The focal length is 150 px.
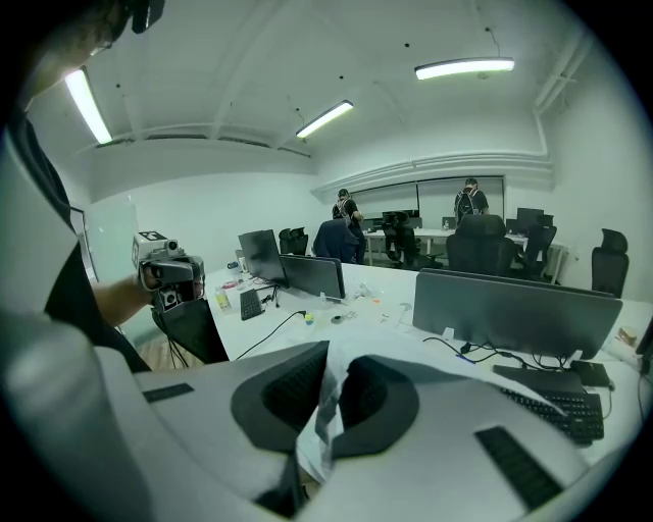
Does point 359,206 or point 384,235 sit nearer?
point 384,235

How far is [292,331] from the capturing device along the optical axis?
635mm

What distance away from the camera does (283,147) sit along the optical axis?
3.436 meters

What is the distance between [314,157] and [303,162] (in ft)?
1.305

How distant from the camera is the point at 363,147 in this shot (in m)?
2.989

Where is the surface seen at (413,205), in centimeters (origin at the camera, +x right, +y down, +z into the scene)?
(190.1, -133.0, 314.1)

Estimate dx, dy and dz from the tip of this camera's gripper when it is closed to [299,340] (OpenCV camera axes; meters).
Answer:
(-0.117, 0.257, 0.477)

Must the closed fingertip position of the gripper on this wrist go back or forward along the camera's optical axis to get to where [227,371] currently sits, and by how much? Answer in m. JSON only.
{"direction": "back", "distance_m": 0.054}

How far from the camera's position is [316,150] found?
3875 mm

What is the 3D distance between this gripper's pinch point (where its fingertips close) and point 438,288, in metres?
0.506

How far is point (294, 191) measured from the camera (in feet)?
12.198

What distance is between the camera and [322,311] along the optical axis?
78.9 centimetres

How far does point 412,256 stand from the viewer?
6.367ft

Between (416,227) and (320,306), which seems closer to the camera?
(320,306)

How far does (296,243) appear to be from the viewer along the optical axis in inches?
93.62

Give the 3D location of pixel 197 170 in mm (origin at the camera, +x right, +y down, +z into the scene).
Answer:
(-2545, -1790, 2151)

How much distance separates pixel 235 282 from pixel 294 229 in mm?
1311

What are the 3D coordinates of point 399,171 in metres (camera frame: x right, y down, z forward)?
(1.428, -1.899, 2.750)

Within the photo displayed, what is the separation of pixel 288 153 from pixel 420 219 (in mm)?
3722

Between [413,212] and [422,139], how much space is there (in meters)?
1.525

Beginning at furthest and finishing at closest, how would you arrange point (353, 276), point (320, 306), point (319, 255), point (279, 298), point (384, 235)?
point (384, 235)
point (319, 255)
point (353, 276)
point (279, 298)
point (320, 306)

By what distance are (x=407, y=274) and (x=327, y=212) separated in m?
3.723

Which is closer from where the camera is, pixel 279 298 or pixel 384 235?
pixel 279 298

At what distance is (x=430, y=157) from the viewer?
2.040 meters

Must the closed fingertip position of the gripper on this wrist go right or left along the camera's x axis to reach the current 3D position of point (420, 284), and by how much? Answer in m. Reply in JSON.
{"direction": "right", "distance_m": 0.324}

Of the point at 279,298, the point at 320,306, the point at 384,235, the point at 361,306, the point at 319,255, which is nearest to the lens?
the point at 361,306

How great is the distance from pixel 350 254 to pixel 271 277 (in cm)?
87.2
